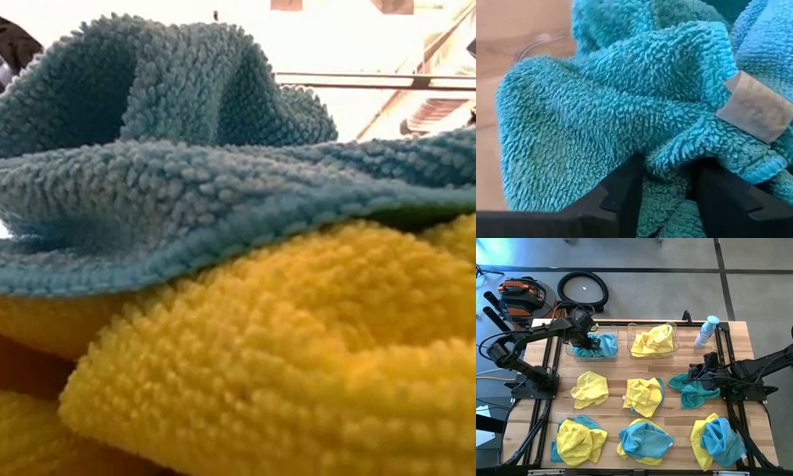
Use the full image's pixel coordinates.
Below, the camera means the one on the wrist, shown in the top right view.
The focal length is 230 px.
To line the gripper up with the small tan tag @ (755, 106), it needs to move 28 millimeters to the right.
